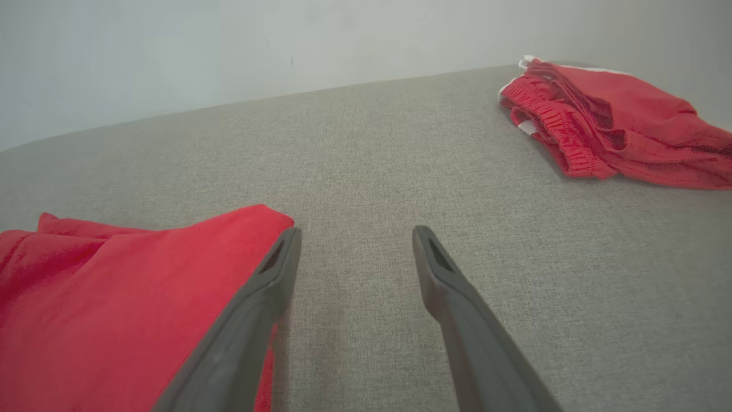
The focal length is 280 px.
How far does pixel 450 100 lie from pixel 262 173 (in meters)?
0.21

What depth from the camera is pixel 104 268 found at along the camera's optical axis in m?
0.17

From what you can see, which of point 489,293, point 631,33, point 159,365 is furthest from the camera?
point 631,33

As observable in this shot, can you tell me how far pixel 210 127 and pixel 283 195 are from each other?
182 mm

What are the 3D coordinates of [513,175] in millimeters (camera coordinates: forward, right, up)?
(218, 116, 41)

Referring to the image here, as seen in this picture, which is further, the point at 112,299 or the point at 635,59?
the point at 635,59

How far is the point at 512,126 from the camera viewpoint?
0.852 feet

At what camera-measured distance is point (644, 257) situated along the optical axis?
16.7cm

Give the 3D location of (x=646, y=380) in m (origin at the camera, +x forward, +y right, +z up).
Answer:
(0.131, 0.140, -0.077)

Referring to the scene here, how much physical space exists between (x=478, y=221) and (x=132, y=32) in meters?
0.63

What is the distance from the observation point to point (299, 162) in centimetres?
25.8

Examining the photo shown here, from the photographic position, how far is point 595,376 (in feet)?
0.44

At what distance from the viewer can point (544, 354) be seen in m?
0.14

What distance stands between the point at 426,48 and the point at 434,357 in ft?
1.70

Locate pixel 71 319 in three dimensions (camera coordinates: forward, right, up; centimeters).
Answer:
(14.8, -16.4, -5.2)

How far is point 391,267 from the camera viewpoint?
7.12 inches

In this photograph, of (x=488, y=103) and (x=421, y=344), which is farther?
(x=488, y=103)

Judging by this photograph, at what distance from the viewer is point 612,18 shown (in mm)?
450

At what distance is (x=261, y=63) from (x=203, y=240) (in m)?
0.45

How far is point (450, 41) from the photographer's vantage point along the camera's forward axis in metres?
0.48

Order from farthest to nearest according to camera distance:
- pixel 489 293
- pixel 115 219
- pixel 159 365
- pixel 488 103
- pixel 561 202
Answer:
pixel 488 103
pixel 115 219
pixel 561 202
pixel 489 293
pixel 159 365

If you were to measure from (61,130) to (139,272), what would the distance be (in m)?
0.70
